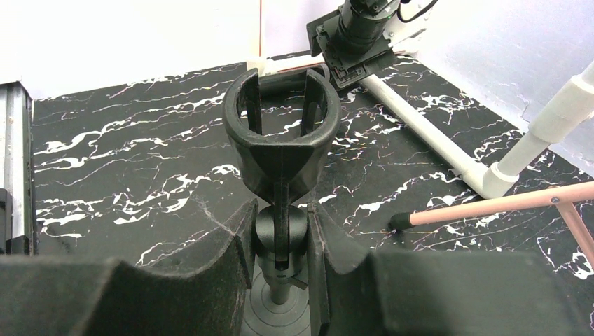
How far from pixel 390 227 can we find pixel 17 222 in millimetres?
409

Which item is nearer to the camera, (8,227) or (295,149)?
(295,149)

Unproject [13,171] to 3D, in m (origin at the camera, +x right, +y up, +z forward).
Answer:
(-0.341, 0.000, 0.361)

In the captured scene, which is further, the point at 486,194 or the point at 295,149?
the point at 486,194

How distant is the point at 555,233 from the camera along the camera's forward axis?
1.249 ft

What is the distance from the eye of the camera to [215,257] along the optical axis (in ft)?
0.248

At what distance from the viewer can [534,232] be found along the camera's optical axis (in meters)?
0.377

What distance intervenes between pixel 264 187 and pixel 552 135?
1.110ft

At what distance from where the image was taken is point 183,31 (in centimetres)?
52.5

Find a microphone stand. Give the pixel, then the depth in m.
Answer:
(282, 147), 0.096 m

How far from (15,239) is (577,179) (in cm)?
73.1

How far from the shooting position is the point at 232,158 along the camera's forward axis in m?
0.409

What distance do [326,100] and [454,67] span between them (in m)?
0.629

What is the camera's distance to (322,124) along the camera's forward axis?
10.2 cm

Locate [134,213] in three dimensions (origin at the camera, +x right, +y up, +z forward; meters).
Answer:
(-0.182, -0.047, 0.337)

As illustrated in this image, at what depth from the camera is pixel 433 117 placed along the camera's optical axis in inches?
20.71

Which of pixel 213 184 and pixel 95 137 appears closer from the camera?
pixel 213 184

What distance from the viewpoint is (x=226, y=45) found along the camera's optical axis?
0.581 m
